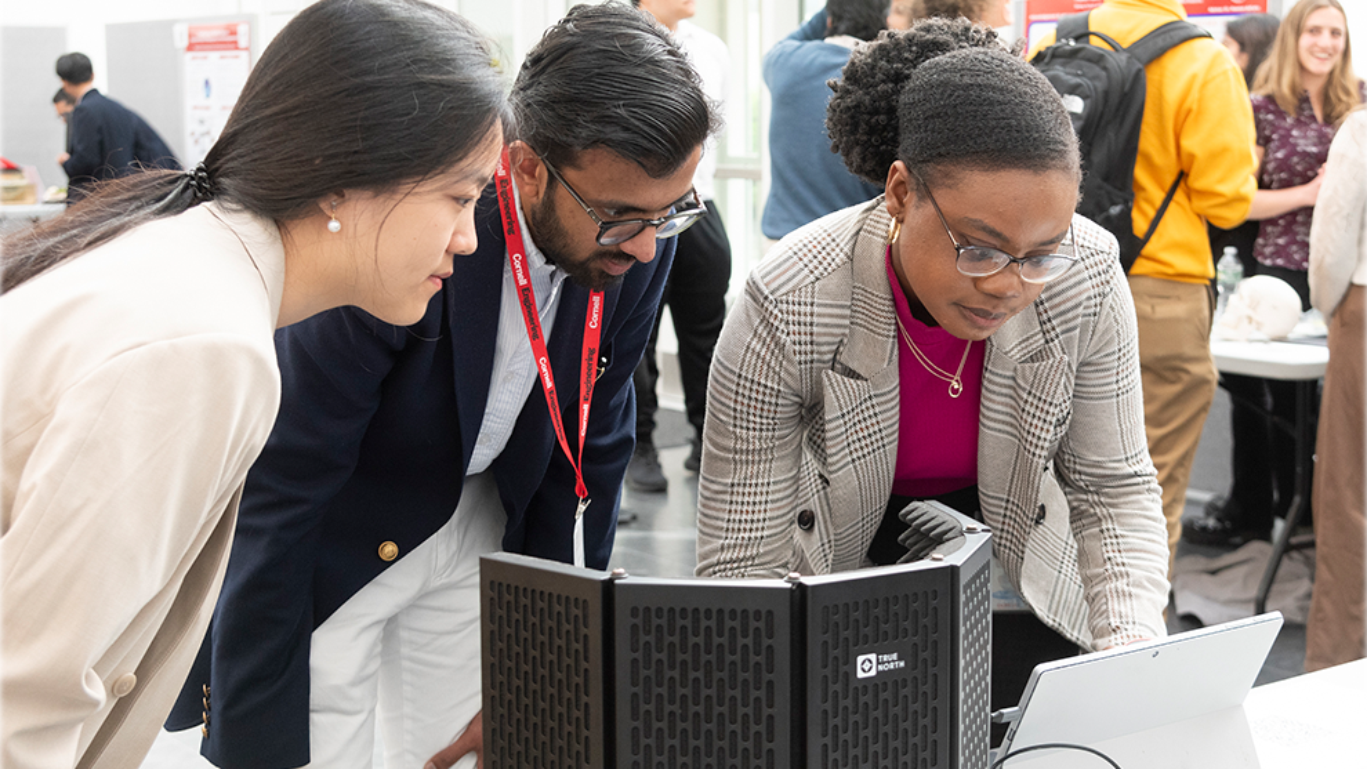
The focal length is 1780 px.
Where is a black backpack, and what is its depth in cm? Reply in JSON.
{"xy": [1110, 116], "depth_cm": 269.8}
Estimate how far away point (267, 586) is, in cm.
166.4
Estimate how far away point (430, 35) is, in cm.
141.1
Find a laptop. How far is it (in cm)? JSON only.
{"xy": [1142, 697], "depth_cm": 150.4}
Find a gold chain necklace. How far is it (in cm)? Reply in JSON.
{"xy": [934, 367], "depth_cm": 177.6}
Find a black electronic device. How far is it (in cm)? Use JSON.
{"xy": [738, 666], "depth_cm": 121.4}
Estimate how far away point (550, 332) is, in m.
1.710
